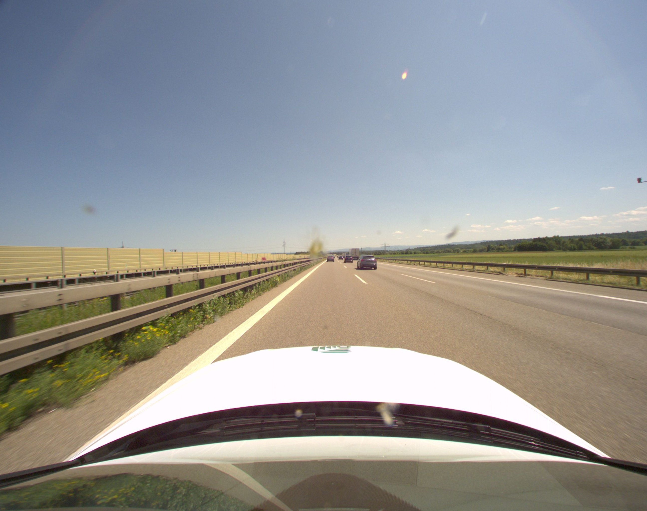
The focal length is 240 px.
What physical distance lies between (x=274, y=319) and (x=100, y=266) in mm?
35157

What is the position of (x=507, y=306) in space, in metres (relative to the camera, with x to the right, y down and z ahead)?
(5.19, 1.48, 7.00)

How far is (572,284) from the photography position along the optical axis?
1170cm

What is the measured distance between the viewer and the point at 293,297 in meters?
8.89

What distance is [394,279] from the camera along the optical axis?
49.1ft

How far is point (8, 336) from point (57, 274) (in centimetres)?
2740

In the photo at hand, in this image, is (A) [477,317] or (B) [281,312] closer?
(A) [477,317]

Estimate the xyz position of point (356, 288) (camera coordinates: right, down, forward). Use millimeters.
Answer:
(1303, 1563, 11152)

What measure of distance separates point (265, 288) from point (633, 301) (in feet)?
41.6

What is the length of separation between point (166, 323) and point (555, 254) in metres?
102

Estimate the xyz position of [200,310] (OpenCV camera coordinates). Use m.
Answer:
(-3.39, 1.47, 6.42)

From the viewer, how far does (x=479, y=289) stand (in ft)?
33.8

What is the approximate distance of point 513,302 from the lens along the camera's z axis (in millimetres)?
7497

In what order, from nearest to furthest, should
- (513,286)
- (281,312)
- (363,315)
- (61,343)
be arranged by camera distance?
(61,343), (363,315), (281,312), (513,286)

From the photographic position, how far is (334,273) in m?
20.9

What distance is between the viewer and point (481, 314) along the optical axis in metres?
6.06

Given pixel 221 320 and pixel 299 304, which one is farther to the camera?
pixel 299 304

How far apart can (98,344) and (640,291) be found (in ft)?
54.8

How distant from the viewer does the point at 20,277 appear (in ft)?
61.5

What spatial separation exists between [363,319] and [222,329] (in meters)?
3.11

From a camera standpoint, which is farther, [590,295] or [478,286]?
[478,286]

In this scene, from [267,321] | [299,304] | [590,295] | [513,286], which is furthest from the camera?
[513,286]

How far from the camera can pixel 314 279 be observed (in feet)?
51.5
